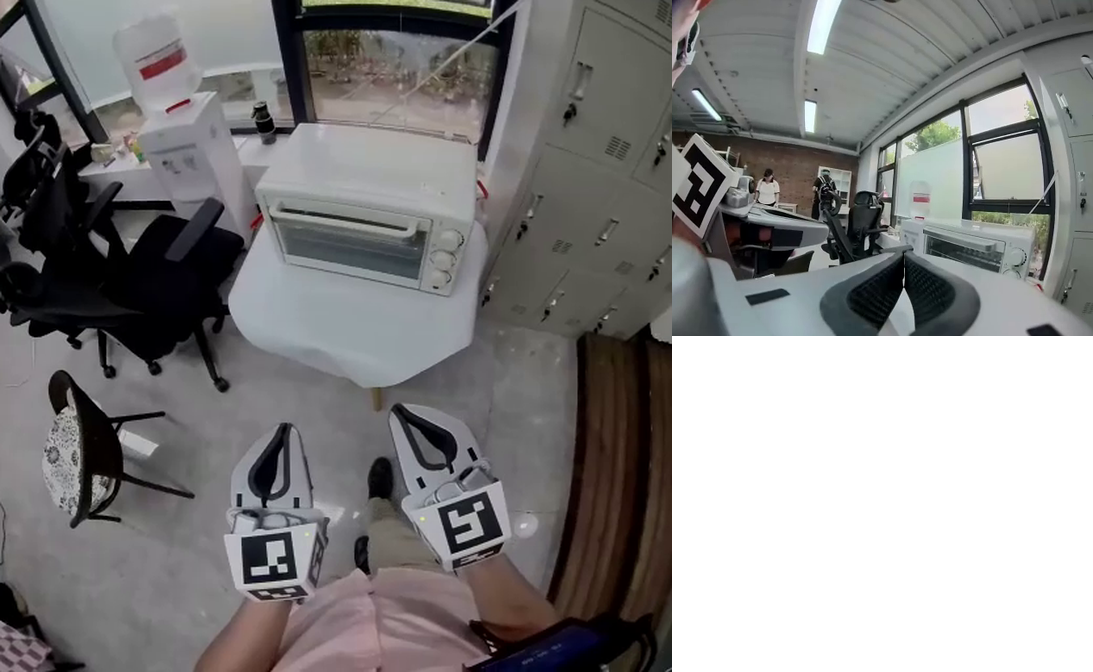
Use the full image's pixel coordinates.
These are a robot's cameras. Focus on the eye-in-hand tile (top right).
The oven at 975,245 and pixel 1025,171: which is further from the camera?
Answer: Pixel 1025,171
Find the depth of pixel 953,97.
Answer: Around 164.7cm
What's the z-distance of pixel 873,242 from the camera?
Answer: Around 127.6cm
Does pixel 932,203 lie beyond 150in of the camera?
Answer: No
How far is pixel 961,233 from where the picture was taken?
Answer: Around 34.8cm
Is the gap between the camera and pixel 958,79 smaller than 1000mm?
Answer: No
